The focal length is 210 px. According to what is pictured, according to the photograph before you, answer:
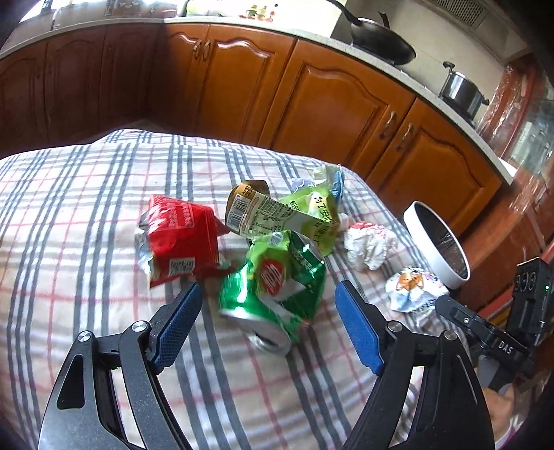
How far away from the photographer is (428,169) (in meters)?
0.56

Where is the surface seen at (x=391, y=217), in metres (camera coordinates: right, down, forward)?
(0.205, -0.016, 0.311)

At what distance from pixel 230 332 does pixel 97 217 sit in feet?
0.53

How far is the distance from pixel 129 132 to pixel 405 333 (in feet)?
1.81

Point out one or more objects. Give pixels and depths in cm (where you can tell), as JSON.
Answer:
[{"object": "flattened light green carton", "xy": [277, 214], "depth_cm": 19.7}, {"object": "red snack bag", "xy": [179, 239], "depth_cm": 11.9}, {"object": "plaid-covered tabletop", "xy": [69, 242]}, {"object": "crushed green can", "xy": [273, 294], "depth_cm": 13.6}]

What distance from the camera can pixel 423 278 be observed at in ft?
0.60

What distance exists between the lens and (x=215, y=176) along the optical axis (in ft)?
0.82

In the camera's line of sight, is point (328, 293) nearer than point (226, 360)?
No

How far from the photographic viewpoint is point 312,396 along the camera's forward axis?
0.395ft

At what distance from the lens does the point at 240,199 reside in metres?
0.18

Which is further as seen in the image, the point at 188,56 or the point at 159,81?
the point at 159,81

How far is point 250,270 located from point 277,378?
0.08 m

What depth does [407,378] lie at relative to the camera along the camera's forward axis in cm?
4.3

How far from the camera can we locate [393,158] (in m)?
0.62

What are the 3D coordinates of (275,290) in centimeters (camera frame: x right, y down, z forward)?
(0.5, 4.2, 14.0)

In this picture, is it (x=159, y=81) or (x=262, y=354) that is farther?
(x=159, y=81)

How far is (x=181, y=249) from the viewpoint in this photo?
4.66 inches

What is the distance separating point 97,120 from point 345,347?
147.4 centimetres
